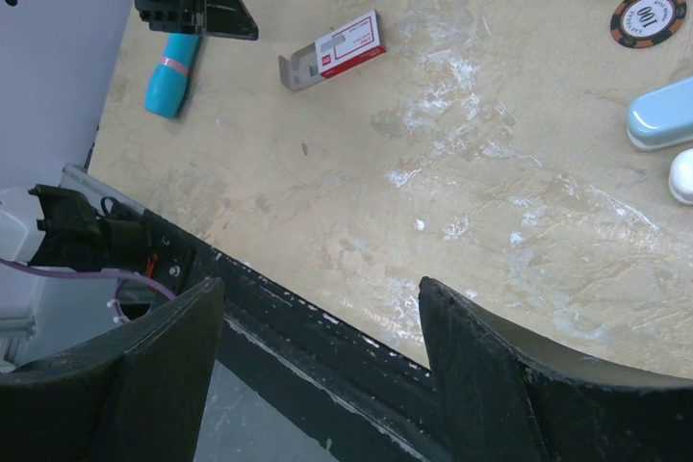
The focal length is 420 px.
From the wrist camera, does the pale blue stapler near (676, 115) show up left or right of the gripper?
Right
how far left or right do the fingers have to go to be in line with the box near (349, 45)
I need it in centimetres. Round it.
3 centimetres to the right
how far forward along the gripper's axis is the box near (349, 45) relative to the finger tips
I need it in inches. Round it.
12 inches
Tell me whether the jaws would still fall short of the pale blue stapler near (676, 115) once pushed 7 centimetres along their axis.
Yes
